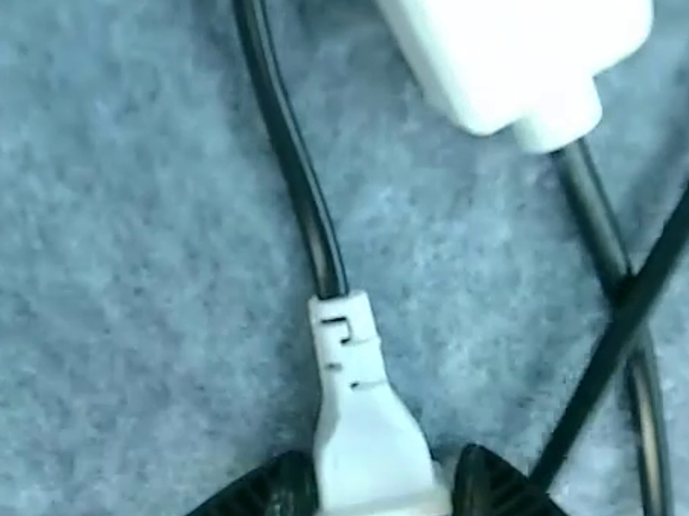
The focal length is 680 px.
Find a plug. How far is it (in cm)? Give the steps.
Location: (379, 486)
Edges: (313, 443), (426, 441)
Size in the image = √((426 − 313)² + (443 − 441)²) = 113 px
True size ≈ 1.8 cm
Depth = focal length × true size / size in the image = 680 × 1.8 / 113 = 10.8 cm
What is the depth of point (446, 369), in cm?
11.4
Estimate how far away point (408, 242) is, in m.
0.105
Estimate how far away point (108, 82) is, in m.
0.092
